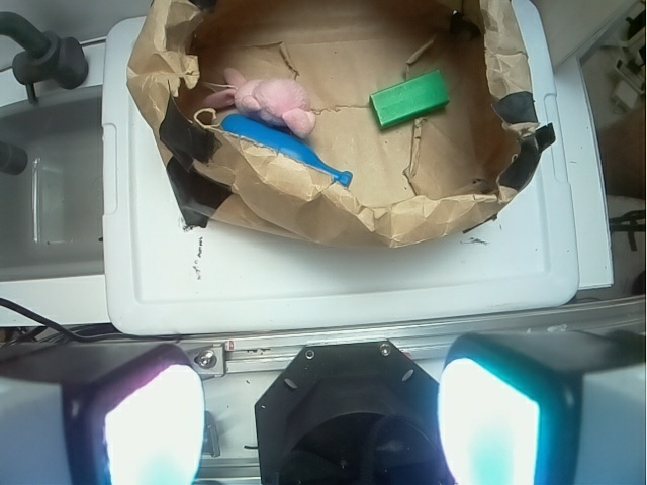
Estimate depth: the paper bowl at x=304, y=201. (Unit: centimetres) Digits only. 18.0
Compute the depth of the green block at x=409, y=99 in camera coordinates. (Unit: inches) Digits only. 11.0
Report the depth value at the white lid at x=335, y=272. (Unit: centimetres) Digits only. 28.2
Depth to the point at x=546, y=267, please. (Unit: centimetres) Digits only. 27.4
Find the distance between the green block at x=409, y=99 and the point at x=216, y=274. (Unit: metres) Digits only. 0.223
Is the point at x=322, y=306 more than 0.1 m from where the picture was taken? yes
